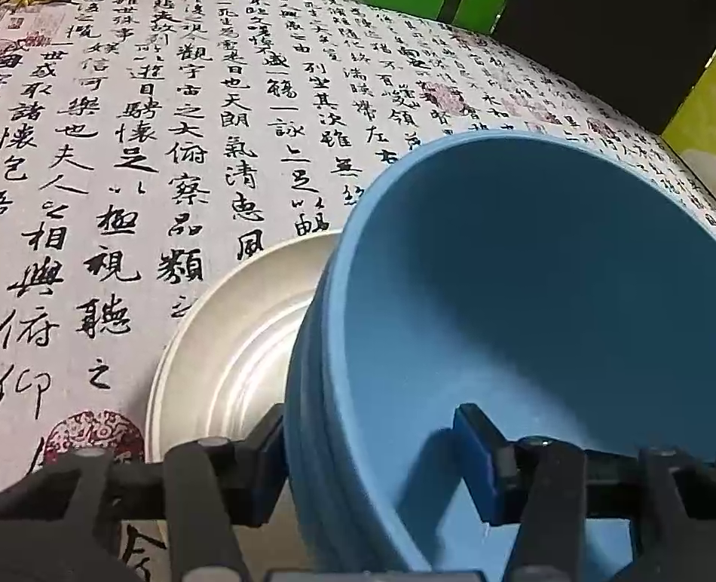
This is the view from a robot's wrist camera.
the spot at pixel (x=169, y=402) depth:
17.7 centimeters
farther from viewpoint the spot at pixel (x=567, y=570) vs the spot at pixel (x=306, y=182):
the spot at pixel (x=306, y=182)
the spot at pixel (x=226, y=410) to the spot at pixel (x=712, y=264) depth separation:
4.6 centimeters
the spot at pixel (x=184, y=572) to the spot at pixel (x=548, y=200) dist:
14.6 centimeters
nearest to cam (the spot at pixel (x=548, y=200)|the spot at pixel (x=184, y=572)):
the spot at pixel (x=184, y=572)
